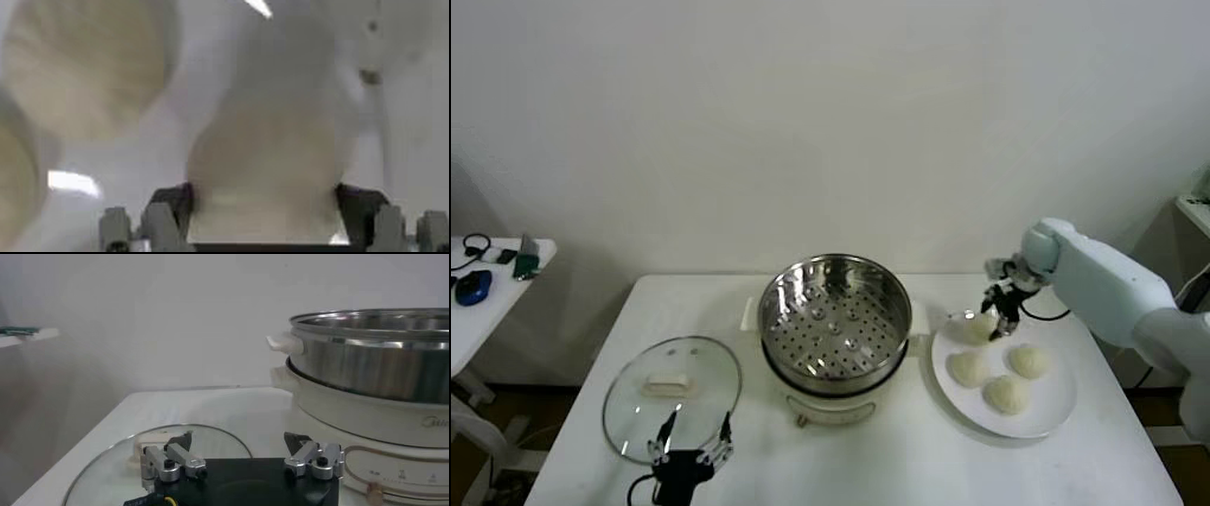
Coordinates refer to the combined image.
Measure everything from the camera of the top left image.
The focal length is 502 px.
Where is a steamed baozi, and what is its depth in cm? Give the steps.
Pixel: (89, 49)
Endpoints: (19, 103), (152, 11)
Apparent size = sqrt((152 - 19)^2 + (103 - 11)^2) = 162 px
True size: about 9.0 cm
Distance = focal length * true size / apparent size = 502 * 9.0 / 162 = 27.9 cm
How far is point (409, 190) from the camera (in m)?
0.325
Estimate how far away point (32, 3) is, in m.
0.274
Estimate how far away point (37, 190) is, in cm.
28.3
